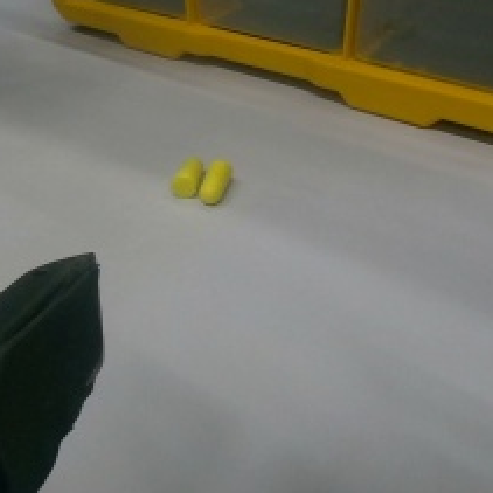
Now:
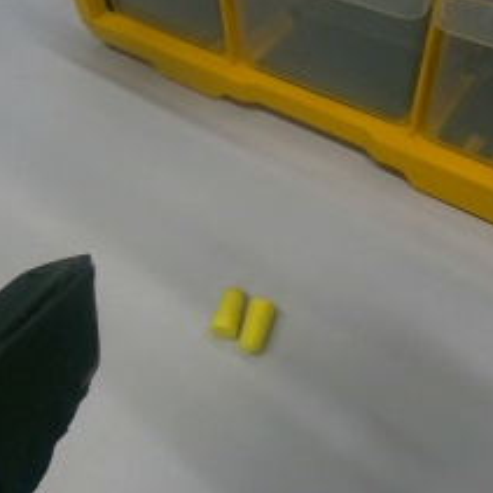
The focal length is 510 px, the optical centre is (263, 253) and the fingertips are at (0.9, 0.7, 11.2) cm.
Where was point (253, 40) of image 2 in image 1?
[208, 8]
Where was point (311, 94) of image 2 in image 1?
[259, 40]
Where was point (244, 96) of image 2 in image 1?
[200, 51]
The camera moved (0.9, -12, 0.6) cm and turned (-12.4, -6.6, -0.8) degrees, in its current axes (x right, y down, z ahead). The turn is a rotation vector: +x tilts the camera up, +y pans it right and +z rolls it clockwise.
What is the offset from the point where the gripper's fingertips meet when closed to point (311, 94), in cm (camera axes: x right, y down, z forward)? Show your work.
Same point in image 1: (259, 40)
Lens distortion: small
Corrected for the turn = (259, 40) rotated by (12.4, 6.6, 0.8) degrees = (326, -107)
Shift in y = -107 − 94 = -201 px
Pixels from centre = -107 − 253 = -360 px
Depth = (focal length × move down − pixels from centre × move ahead) / shift = (510 × (-12) − (-360) × 0.6) / (-201) = (-6120 − (-216)) / (-201) = -5904 / (-201) = 29.4 cm
Right of the camera = (x − centre x) × depth / focal length = (311 − 263) × 29.4 / 510 = 2.8 cm
Down from the camera = (y − centre y) × depth / focal length = (94 − 253) × 29.4 / 510 = -9.2 cm
From the fingertips = (right, down, depth) − fingertips = (2.8, -9.2, 29.4) − (0.9, 0.7, 11.2) = (1.9, -9.9, 18.2) cm
Between the fingers? no
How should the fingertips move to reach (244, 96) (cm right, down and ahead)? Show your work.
Same point in image 1: (200, 51)
Lens distortion: small
Corrected for the turn = (200, 51) rotated by (12.4, 6.6, 0.8) degrees = (259, -89)
Shift in y = -89 − 96 = -185 px
Pixels from centre = -89 − 253 = -342 px
Depth = (focal length × move down − pixels from centre × move ahead) / shift = (510 × (-12) − (-342) × 0.6) / (-185) = (-6120 − (-205.2)) / (-185) = -5914.8 / (-185) = 32.0 cm
Right of the camera = (x − centre x) × depth / focal length = (244 − 263) × 32.0 / 510 = -1.2 cm
Down from the camera = (y − centre y) × depth / focal length = (96 − 253) × 32.0 / 510 = -9.9 cm
From the fingertips = (right, down, depth) − fingertips = (-1.2, -9.9, 32.0) − (0.9, 0.7, 11.2) = (-2.1, -10.6, 20.8) cm
Between the fingers? no
